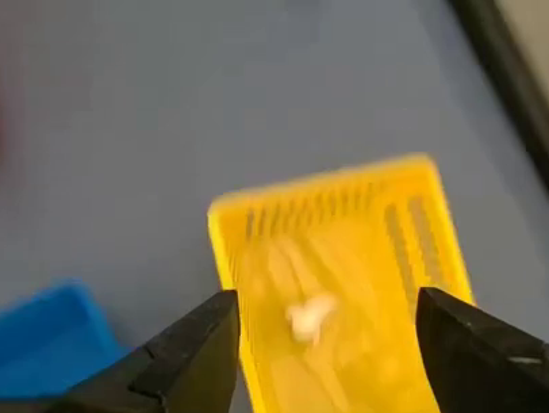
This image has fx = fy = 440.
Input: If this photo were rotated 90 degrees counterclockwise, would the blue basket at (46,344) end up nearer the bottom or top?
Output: Bottom
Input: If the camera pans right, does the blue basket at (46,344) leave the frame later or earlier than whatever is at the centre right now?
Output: Earlier
